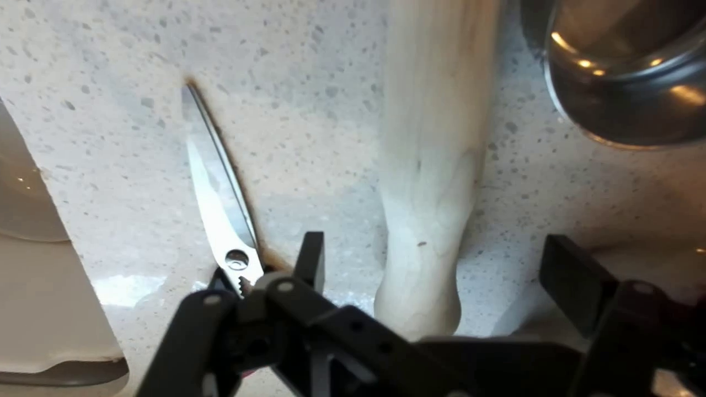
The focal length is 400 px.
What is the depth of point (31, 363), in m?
0.345
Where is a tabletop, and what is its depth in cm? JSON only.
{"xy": [309, 132], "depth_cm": 16.7}
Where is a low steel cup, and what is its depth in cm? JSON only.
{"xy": [623, 110], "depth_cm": 13.3}
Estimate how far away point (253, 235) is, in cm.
20.0
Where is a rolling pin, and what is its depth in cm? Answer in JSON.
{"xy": [441, 121], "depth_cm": 12.2}
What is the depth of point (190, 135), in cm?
16.6
